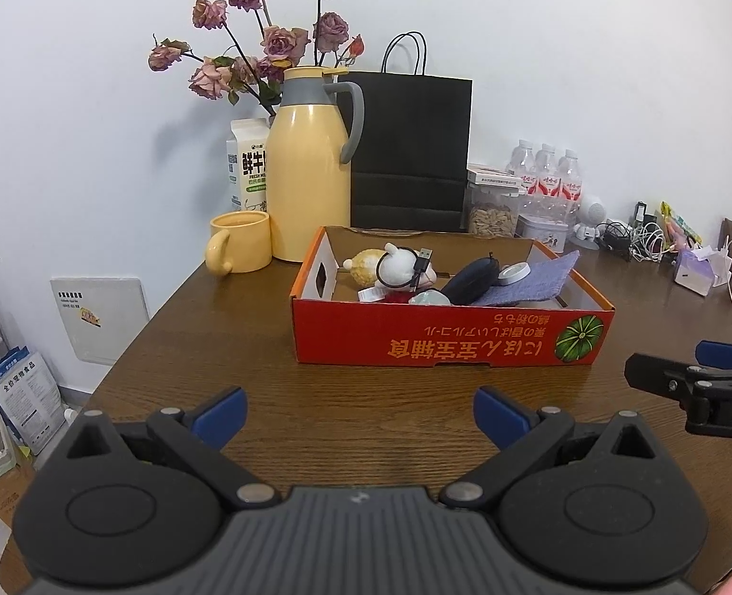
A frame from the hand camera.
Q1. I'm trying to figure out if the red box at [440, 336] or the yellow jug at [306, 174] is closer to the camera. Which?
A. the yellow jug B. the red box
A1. B

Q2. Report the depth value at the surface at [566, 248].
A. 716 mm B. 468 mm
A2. A

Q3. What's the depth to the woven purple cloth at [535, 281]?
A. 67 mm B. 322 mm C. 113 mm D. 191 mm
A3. B

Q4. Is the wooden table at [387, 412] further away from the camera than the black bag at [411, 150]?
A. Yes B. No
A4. B

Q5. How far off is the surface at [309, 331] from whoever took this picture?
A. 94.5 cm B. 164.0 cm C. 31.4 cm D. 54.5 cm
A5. C

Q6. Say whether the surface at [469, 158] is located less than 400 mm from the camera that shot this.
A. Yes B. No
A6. B

